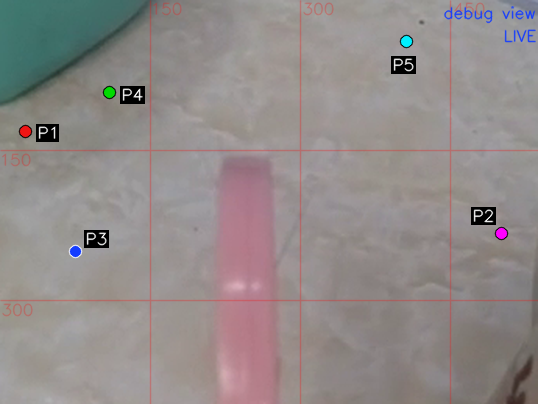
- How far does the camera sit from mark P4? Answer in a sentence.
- The distance from the camera to mark P4 comes out to 45.3 centimetres.
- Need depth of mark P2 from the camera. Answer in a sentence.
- As far as I can tell, mark P2 is 42.5 centimetres from the camera.
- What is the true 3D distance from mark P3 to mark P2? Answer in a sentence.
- The straight-line distance between mark P3 and mark P2 is 22.5 centimetres.
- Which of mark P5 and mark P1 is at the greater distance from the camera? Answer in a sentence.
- Of mark P5 and mark P1, the more remote from the camera is mark P5.
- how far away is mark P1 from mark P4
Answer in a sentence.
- Taking depth into account, mark P4 and mark P1 are 5.5 centimetres apart.
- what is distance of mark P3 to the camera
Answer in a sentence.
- As far as I can tell, mark P3 is 38.2 centimetres from the camera.
